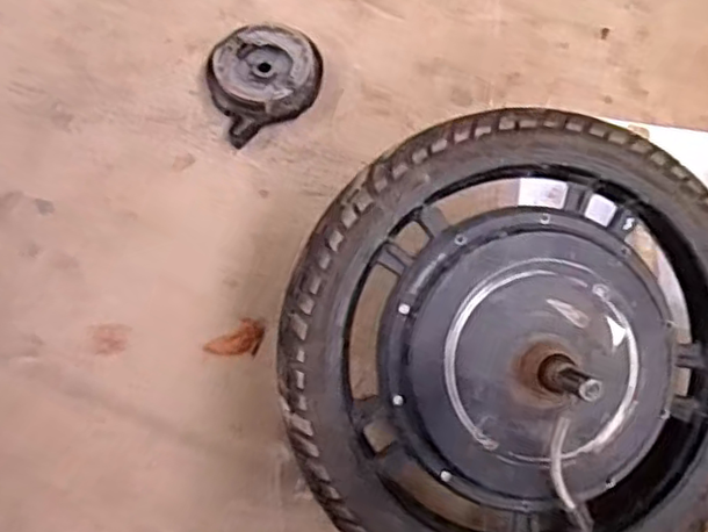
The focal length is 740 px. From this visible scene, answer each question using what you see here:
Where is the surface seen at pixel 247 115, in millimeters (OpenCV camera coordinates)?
(-115, -164, 792)

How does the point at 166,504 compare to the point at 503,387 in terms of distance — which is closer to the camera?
the point at 503,387

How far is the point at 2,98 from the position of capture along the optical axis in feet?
2.633

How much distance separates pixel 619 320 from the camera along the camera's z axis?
56.4 centimetres

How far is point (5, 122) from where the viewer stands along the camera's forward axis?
2.584ft

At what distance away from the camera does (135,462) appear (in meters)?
0.664

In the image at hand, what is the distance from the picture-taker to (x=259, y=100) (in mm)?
786

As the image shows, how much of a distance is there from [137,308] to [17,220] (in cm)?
16.7

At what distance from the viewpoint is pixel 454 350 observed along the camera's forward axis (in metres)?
0.556

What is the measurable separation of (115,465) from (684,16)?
0.818m

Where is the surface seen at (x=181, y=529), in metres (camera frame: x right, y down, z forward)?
(-0.149, 0.225, 0.649)

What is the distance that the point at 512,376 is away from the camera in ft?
1.833

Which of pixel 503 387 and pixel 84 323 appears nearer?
pixel 503 387

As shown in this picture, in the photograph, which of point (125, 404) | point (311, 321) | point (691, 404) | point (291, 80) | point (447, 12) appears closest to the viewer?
point (311, 321)

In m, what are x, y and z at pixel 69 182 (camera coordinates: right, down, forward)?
(-0.301, -0.088, 0.770)

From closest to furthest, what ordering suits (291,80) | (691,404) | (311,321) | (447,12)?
(311,321)
(691,404)
(291,80)
(447,12)

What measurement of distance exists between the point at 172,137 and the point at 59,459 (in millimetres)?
347

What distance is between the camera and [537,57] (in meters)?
0.867

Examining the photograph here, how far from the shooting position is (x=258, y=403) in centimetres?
68.9

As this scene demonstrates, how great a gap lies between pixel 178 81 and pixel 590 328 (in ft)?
1.749

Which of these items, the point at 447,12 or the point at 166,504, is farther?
the point at 447,12

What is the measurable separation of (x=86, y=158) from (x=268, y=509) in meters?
0.404

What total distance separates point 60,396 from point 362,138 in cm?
40.7
